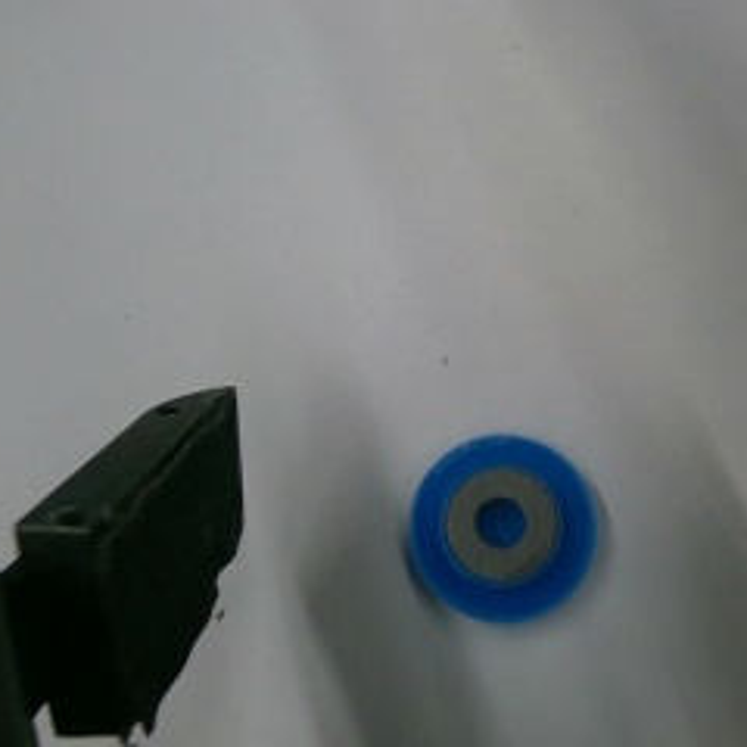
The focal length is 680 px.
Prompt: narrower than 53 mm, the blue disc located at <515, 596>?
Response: Yes

